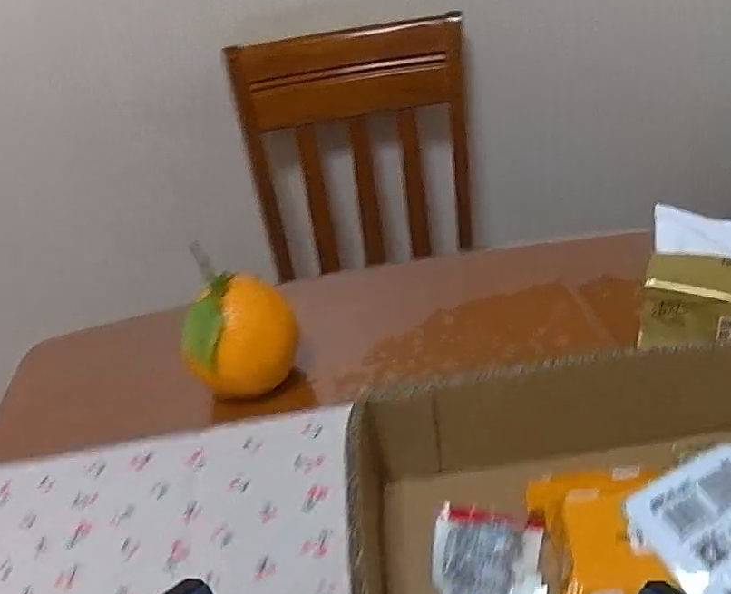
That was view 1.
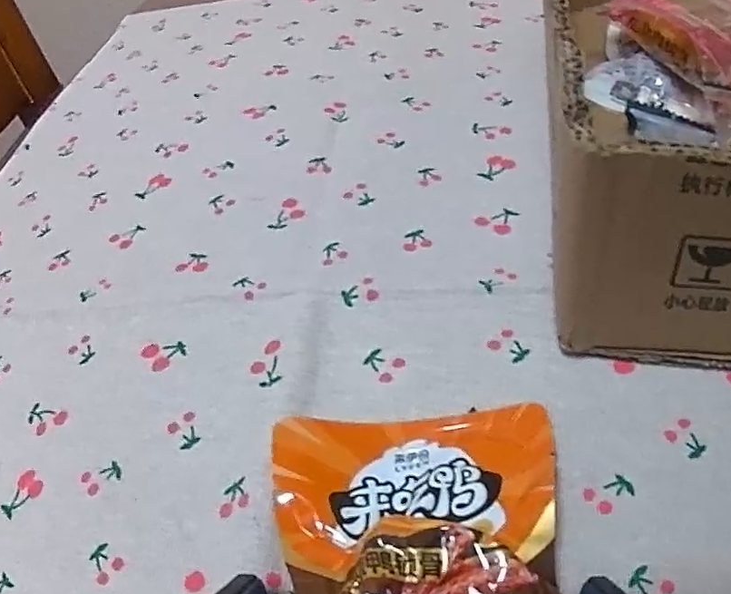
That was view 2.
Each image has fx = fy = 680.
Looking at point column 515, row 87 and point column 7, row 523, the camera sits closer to point column 7, row 523.
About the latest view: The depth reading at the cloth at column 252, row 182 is 28.2 centimetres.
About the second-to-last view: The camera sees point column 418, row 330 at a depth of 49.8 centimetres.
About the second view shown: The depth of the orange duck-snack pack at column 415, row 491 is 15.6 centimetres.
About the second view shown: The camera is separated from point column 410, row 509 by 15.2 centimetres.
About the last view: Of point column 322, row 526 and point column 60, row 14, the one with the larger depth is point column 60, row 14.
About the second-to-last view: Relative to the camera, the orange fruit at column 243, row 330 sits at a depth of 42.5 centimetres.
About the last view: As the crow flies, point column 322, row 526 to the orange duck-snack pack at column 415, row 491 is 2.4 centimetres.
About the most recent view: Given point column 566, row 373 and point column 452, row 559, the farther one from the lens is point column 566, row 373.
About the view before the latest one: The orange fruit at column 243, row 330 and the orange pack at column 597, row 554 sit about 25.7 centimetres from each other.
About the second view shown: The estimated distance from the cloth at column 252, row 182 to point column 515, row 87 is 13.4 centimetres.
